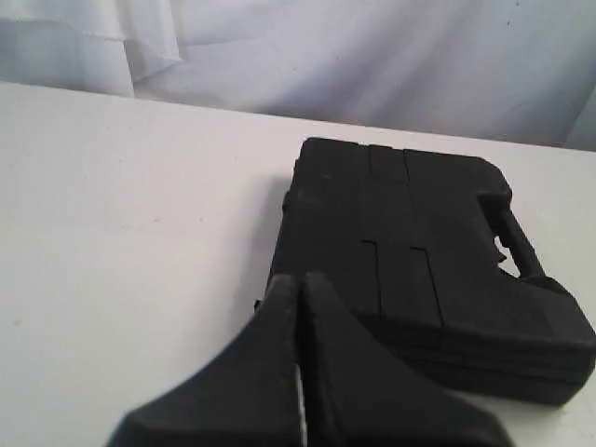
Would the gripper still be short of the case seen at (x=428, y=260) after advancing 380 mm in the direction it points? Yes or no? Answer: no
I need to center on the case seen at (x=428, y=260). Shift left or right? Answer: right
